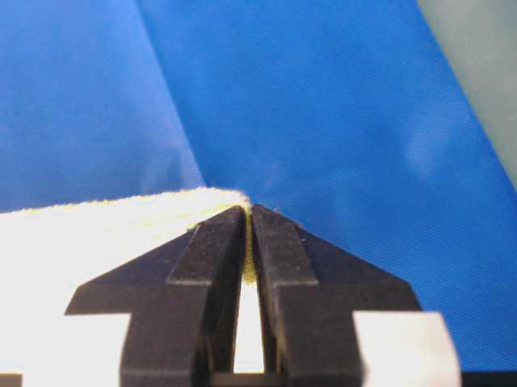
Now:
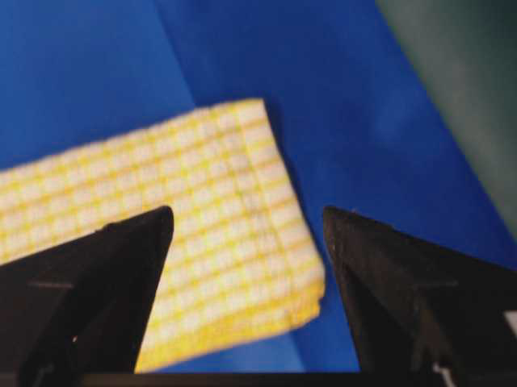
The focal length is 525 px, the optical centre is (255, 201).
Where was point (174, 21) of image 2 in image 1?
[153, 15]
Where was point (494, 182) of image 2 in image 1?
out of view
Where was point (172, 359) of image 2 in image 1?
out of view
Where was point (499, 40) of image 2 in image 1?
out of view
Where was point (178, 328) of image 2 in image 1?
out of view
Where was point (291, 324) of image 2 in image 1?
out of view
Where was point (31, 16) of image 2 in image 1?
out of view
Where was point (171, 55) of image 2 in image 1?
[148, 60]
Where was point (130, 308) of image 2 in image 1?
on the gripper
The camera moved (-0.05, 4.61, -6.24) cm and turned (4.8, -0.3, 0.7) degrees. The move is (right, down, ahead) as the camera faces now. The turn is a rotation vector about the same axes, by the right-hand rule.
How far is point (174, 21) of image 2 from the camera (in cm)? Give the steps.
In image 1: (153, 15)
Lens distortion: small
Corrected for the turn = (153, 15) rotated by (-4.8, 0.3, -0.7) degrees = (156, 65)
Disparity in y = 65 - 21 = 44 px
Pixels from centre = 65 - 201 = -136 px
Depth = (focal length * move down - pixels from centre * move ahead) / disparity = (525 * 4.61 - (-136) * (-6.24)) / 44 = (2420.25 - 848.64) / 44 = 1571.61 / 44 = 35.7 cm
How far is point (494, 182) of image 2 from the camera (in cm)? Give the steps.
In image 1: out of view, so can't triangulate
Estimated depth ~ 32.2 cm
